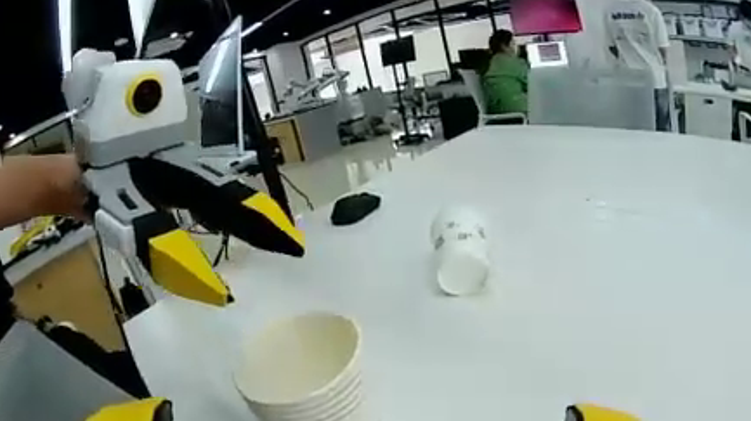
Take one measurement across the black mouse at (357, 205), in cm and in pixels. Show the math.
Actual size ≈ 9.6 cm
Opposite edges: (330, 219), (377, 196)
Apparent size = sqrt((377 - 330)^2 + (219 - 196)^2) = 52 px
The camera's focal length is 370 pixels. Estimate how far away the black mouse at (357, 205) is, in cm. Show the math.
Depth = focal length * actual size / apparent size = 370 * 9.6 / 52 = 68.3 cm
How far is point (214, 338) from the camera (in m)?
0.400
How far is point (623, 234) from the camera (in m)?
0.396
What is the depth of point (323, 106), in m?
4.924
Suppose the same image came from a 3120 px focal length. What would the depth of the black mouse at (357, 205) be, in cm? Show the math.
Depth = focal length * actual size / apparent size = 3120 * 9.6 / 52 = 576.0 cm
